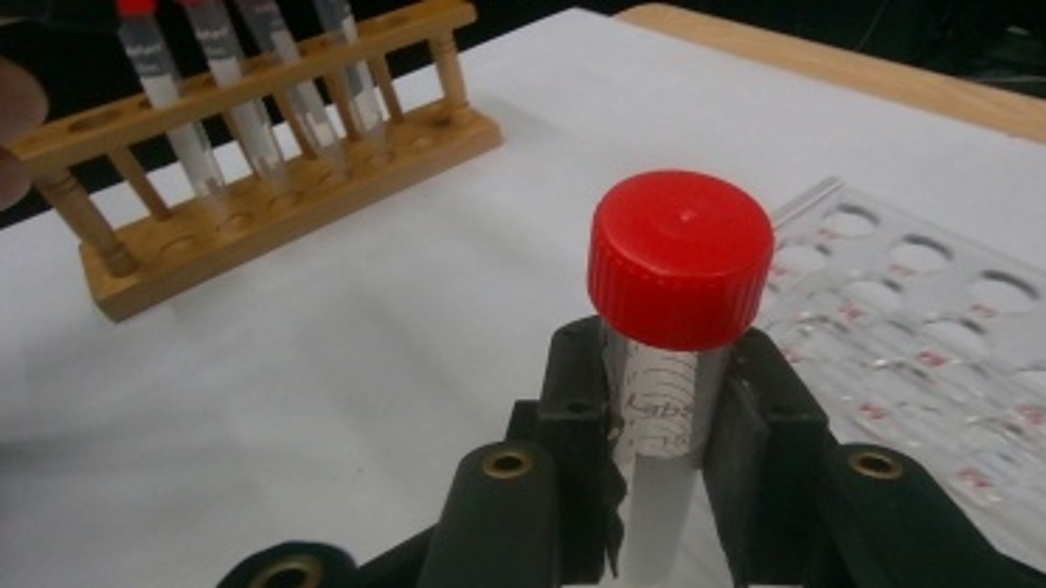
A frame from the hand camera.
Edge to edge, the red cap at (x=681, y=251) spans 0.7 inches.
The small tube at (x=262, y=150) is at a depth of 13.1 inches.
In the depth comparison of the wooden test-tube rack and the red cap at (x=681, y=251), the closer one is the red cap.
